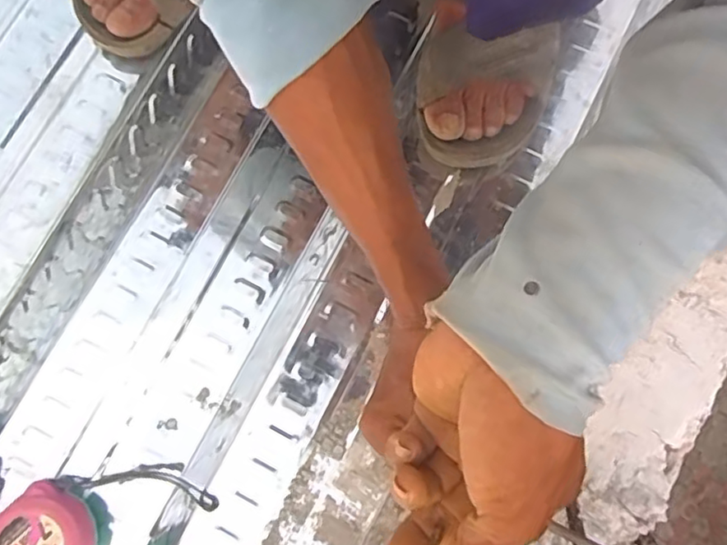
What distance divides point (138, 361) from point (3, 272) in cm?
12.5

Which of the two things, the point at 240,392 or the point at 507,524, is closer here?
the point at 507,524

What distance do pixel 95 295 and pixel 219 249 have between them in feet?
0.363

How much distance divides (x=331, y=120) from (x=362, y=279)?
17.7cm

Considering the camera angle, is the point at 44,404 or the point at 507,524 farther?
the point at 44,404

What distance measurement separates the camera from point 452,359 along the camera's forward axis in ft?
0.839

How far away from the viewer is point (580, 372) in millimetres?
236

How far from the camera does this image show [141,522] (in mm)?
490

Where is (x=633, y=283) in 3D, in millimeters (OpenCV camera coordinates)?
(103, 4, 241)

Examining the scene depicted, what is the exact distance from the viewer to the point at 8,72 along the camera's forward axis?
1.621ft

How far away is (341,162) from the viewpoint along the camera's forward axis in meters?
0.344

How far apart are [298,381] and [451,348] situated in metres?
0.232

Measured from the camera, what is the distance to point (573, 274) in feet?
0.803

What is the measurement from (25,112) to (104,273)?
145mm

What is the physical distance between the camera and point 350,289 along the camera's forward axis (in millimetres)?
481

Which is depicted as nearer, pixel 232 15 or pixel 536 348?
pixel 536 348

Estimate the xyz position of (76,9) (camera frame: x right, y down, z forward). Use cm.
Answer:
(-23.3, -21.3, 48.7)

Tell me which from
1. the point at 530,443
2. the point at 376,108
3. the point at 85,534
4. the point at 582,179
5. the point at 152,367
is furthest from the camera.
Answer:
the point at 152,367

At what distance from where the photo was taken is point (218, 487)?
0.450 m

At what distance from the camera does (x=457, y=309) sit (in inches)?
10.29

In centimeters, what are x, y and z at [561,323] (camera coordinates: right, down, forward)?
(7.5, 2.0, 23.8)

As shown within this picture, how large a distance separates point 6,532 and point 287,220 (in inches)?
12.79

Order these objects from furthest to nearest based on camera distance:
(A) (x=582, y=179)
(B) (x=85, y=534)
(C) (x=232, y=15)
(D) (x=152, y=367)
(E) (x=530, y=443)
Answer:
1. (D) (x=152, y=367)
2. (B) (x=85, y=534)
3. (C) (x=232, y=15)
4. (A) (x=582, y=179)
5. (E) (x=530, y=443)
